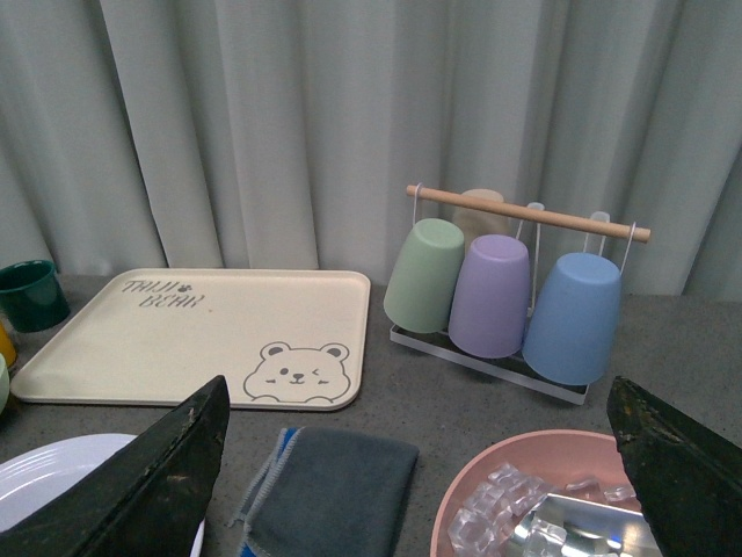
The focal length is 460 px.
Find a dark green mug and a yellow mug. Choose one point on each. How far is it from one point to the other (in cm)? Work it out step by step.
Dark green mug: at (31, 296), depth ≈ 57.9 cm
Yellow mug: at (4, 337), depth ≈ 54.1 cm
Offset across the image ≈ 4.7 cm
Depth offset = 57.9 − 54.1 = 3.8 cm
Distance = √(offset across the image² + depth offset²) = √(4.7² + 3.8²) = 6.0 cm
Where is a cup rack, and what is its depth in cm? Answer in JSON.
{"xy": [511, 368], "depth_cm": 49.8}
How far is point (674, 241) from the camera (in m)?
0.63
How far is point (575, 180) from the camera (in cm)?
61.8
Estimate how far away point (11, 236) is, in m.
0.67
